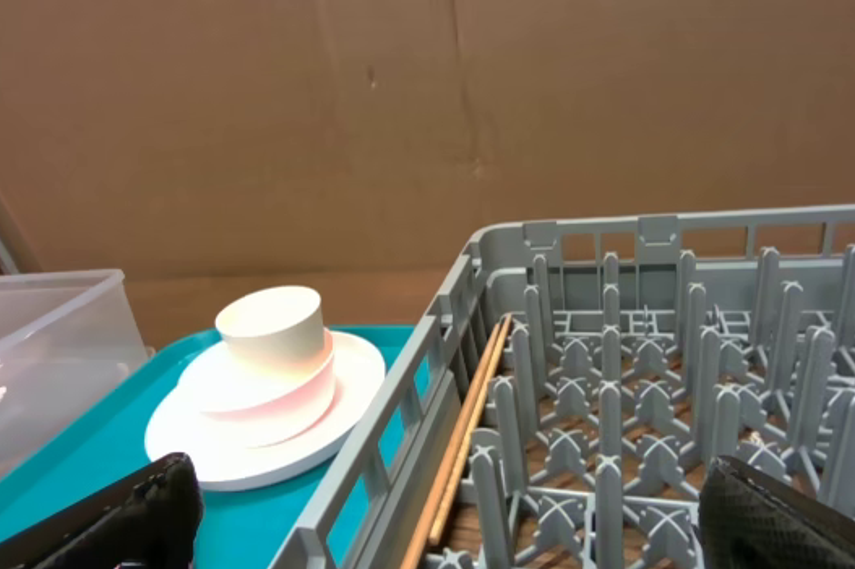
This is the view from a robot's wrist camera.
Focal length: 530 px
> Left of the end effector or right of it, where's the plate seen at [211, 446]?
left
> Is the gripper going to be short of the thin wooden stick seen at [461, 430] even after moving 30 cm in the direction it points? (yes/no)
no
> distance left right from fingers to the thin wooden stick seen at [461, 430]?
right: 0.7 cm
> how much further does the gripper need to advance to be level with the plate seen at [211, 446]
about 22.2 cm
